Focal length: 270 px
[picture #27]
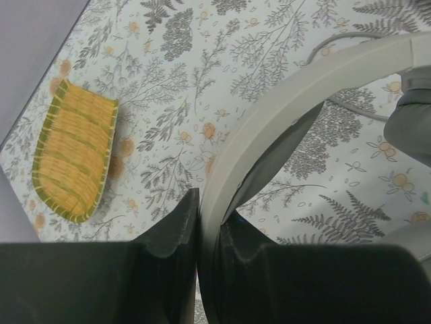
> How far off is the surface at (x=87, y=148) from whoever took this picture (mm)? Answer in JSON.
{"result_mm": 439}
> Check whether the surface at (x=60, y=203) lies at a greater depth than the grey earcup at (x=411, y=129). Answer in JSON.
{"result": true}
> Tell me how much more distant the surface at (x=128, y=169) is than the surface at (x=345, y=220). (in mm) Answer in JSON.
{"result_mm": 127}
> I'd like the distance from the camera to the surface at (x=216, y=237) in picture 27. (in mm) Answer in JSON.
{"result_mm": 102}
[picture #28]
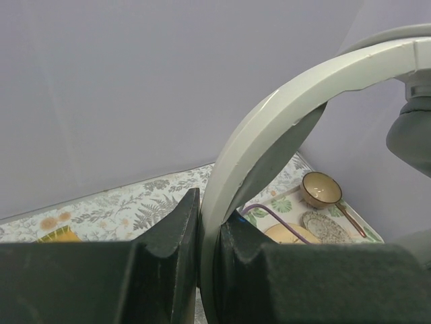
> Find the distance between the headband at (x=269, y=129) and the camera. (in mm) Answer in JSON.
{"result_mm": 92}
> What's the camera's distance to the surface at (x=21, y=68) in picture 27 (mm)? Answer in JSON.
{"result_mm": 484}
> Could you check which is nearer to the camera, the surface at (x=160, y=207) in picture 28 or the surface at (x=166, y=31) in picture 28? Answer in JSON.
{"result": "surface at (x=166, y=31) in picture 28"}
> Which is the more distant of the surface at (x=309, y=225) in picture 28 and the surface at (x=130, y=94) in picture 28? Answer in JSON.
{"result": "surface at (x=309, y=225) in picture 28"}
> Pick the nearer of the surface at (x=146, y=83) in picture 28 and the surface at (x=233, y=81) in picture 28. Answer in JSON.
{"result": "surface at (x=146, y=83) in picture 28"}
